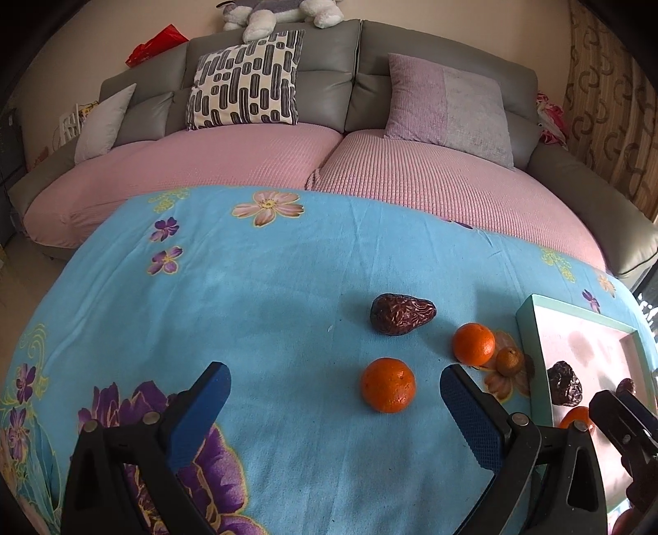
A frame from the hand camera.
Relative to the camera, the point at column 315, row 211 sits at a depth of 29 centimetres.
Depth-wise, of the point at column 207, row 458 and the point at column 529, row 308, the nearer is the point at column 207, row 458.
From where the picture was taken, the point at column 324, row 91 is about 66 centimetres away.
